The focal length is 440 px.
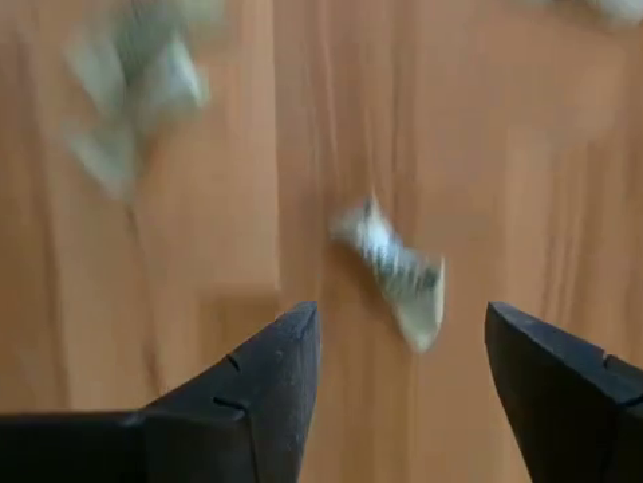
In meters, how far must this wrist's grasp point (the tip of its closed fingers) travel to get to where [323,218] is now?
0.068

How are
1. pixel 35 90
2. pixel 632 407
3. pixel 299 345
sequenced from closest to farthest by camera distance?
1. pixel 632 407
2. pixel 299 345
3. pixel 35 90

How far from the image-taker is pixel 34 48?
6.70 inches

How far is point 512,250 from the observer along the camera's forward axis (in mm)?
159

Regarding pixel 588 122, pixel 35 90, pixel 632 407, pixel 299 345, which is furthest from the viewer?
pixel 35 90

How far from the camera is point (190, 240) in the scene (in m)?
0.172

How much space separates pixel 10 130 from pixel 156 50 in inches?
2.50

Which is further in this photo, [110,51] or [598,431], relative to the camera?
[110,51]

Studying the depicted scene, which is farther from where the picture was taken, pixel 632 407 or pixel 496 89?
pixel 496 89

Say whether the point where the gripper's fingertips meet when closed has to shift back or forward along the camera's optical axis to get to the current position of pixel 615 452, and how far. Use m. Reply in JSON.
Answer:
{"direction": "back", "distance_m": 0.052}

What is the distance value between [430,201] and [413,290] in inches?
1.36

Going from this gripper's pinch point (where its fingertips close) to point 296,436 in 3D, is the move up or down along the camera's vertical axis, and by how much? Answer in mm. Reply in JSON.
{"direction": "down", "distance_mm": 19}

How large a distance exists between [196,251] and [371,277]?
0.068 metres

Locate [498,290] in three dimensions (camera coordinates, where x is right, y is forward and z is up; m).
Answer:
(0.069, 0.161, -0.019)

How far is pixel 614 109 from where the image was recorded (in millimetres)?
150

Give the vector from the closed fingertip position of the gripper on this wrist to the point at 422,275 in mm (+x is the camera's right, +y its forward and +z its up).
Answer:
(17, 56, 6)

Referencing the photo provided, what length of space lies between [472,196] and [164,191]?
11.6 cm

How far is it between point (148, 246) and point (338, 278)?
74mm

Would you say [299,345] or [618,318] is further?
[618,318]

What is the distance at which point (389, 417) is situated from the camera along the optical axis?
0.171 m

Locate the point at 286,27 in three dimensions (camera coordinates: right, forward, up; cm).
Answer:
(-1.2, 16.0, 7.8)

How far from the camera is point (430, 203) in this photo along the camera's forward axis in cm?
16.1

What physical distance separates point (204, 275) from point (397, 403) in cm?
9.1

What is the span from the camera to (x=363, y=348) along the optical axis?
16.9 centimetres

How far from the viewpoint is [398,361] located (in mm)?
168

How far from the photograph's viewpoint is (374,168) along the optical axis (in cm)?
16.1

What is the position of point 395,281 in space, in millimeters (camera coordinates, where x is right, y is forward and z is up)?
(29, 165, -15)
